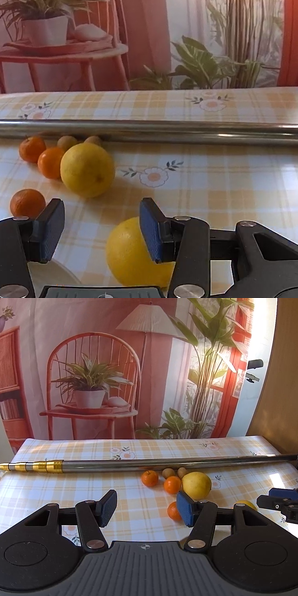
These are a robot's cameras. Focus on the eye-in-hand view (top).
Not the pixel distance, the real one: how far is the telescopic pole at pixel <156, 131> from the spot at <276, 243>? 0.277m
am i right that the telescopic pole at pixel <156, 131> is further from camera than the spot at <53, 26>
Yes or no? No
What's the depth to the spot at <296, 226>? 0.257m
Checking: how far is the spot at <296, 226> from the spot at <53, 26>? 0.716m
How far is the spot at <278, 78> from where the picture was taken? 0.681m
